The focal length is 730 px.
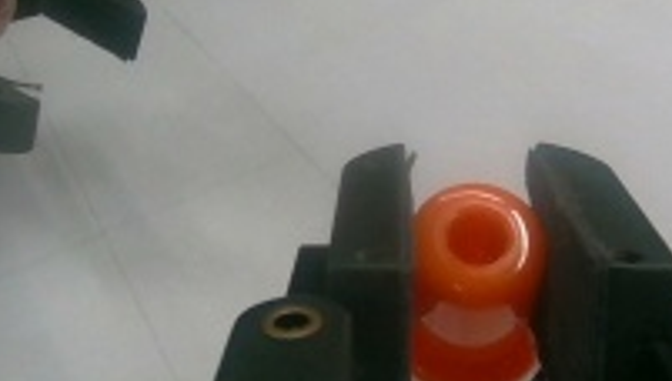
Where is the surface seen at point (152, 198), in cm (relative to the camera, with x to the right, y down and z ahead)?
(-7.9, 0.3, 32.6)

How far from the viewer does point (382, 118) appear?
0.35m

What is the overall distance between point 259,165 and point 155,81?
0.11m

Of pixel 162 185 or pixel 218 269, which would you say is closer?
pixel 218 269

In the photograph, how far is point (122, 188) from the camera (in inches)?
13.18

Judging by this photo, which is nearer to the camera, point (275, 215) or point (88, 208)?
point (275, 215)

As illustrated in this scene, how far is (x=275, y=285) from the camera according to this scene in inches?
10.80

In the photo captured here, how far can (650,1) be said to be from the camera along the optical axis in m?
0.41

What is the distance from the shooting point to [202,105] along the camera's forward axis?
1.248ft

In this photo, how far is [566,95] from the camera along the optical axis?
34.4 centimetres

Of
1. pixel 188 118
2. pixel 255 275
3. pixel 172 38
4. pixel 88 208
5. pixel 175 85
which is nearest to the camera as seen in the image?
pixel 255 275

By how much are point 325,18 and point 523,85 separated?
0.459 ft

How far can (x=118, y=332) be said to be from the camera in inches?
10.53

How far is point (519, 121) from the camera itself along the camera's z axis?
1.092 feet

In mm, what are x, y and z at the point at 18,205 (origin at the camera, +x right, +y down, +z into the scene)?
(-139, 6, 334)

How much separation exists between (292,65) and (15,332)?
7.78 inches

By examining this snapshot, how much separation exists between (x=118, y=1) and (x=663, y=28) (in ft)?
0.93
